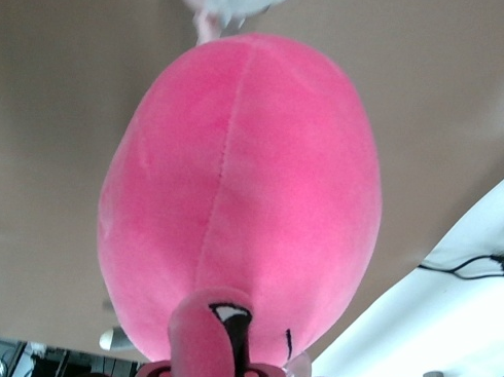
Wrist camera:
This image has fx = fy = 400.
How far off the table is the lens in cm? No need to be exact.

50 cm

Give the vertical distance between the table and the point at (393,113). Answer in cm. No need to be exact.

0 cm

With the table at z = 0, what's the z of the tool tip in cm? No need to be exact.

43 cm

